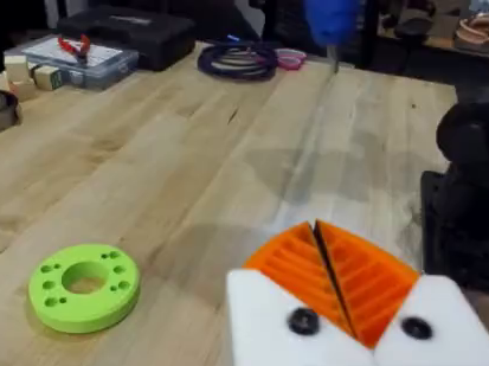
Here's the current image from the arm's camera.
Not the length, the width: how wide is the green disc at [77, 313]? No need to be exact. Tell me briefly.
Answer: Close to 86 mm.
